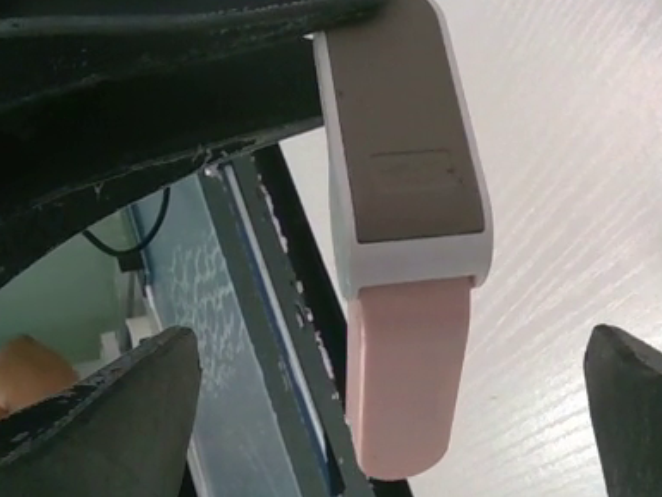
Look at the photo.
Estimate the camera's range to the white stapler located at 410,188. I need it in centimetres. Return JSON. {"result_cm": 13.1}
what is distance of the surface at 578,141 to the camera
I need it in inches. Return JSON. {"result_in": 7.8}
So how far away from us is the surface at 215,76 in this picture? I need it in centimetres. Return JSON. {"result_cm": 16.5}
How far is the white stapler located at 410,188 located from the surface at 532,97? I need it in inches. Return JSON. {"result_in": 3.9}
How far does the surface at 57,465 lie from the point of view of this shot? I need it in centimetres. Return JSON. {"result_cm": 8.9}
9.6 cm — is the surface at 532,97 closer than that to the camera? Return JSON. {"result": false}
